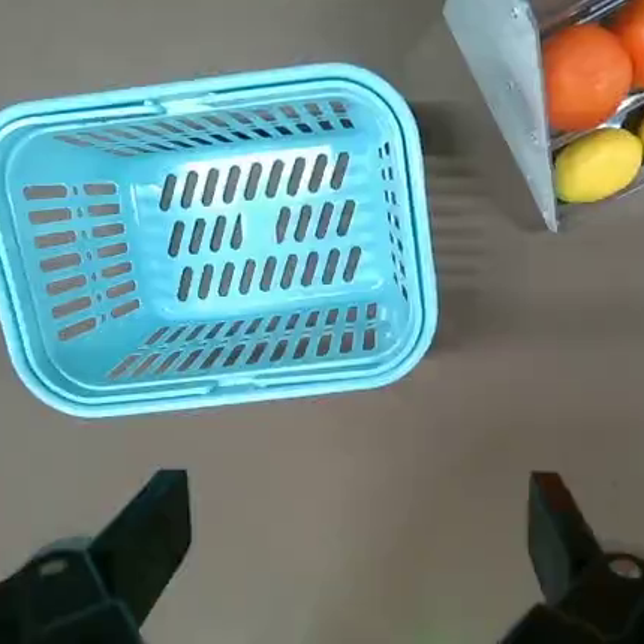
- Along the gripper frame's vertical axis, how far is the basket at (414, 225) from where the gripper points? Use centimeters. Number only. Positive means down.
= -6.5
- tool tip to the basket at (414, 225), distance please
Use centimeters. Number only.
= 27.8
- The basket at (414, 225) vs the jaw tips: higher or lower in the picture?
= higher
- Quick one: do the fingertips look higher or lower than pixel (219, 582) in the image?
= higher
